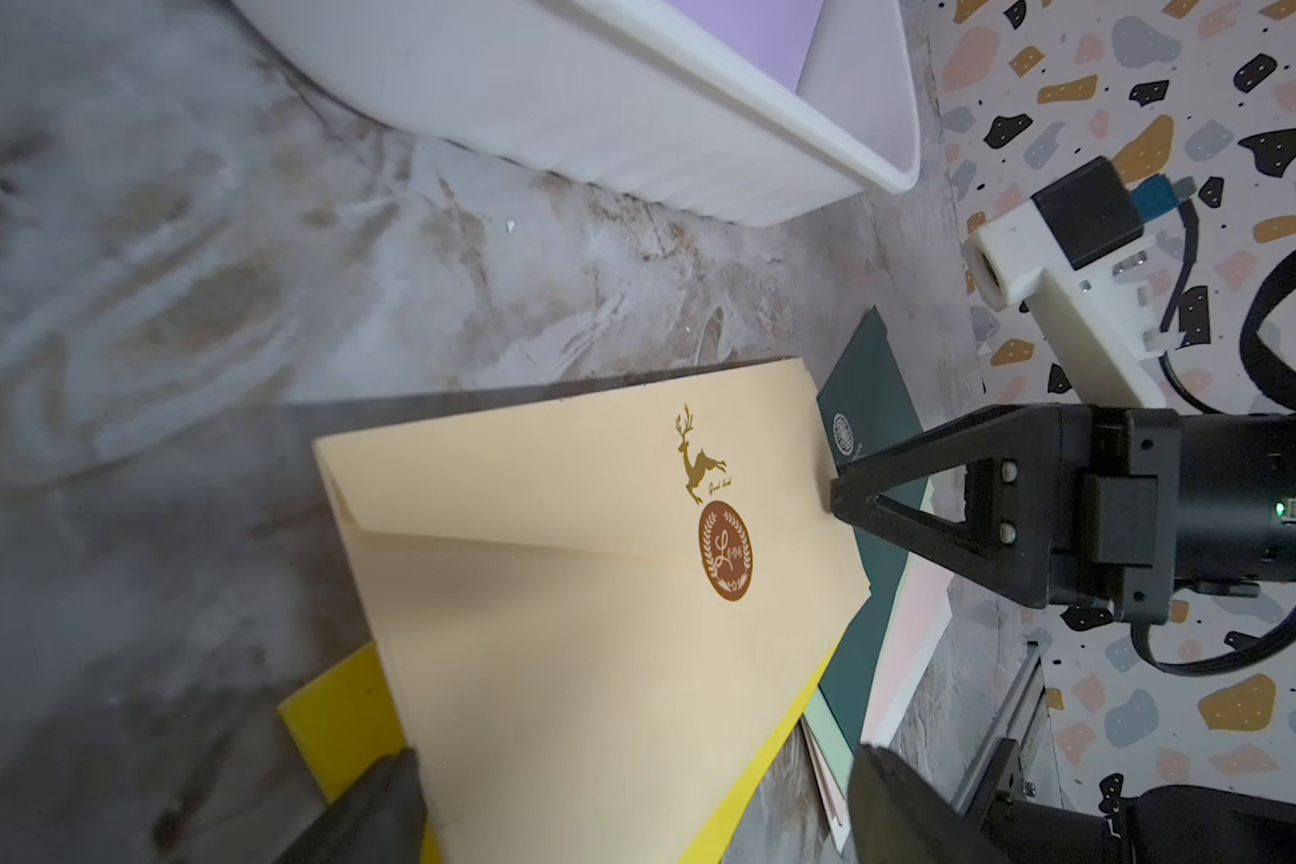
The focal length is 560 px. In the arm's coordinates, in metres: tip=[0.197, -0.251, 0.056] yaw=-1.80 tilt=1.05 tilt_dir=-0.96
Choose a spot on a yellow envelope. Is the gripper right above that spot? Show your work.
Yellow envelope: pixel (341, 711)
Spot straight below the gripper: (522, 749)
Error right in the picture ≈ -0.033 m
Error up in the picture ≈ 0.010 m
Picture right, in the arm's axes = (cos(yaw), sin(yaw)) = (cos(-1.80), sin(-1.80)) = (-0.227, -0.974)
Picture up, in the arm's axes = (-sin(yaw), cos(yaw)) = (0.974, -0.227)
Move = error right × picture right + error up × picture up = -0.033 × (-0.227, -0.974) + 0.010 × (0.974, -0.227) = (0.017, 0.030) m
New position = tip + move = (0.197, -0.251) + (0.017, 0.030) = (0.214, -0.221) m
Length of the move = √(0.017² + 0.030²) = 0.034 m
Lined up (within 0.02 m)? 0.034 ≥ 0.02, so no
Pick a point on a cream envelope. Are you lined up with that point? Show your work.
Cream envelope: pixel (585, 624)
Spot straight below the gripper: (522, 749)
Error right in the picture ≈ 0.017 m
Error up in the picture ≈ 0.023 m
Picture right, in the arm's axes = (cos(yaw), sin(yaw)) = (cos(-1.80), sin(-1.80)) = (-0.227, -0.974)
Picture up, in the arm's axes = (-sin(yaw), cos(yaw)) = (0.974, -0.227)
Move = error right × picture right + error up × picture up = 0.017 × (-0.227, -0.974) + 0.023 × (0.974, -0.227) = (0.019, -0.022) m
New position = tip + move = (0.197, -0.251) + (0.019, -0.022) = (0.216, -0.273) m
Length of the move = √(0.019² + (-0.022)²) = 0.029 m
Lined up (within 0.02 m)? 0.029 ≥ 0.02, so no
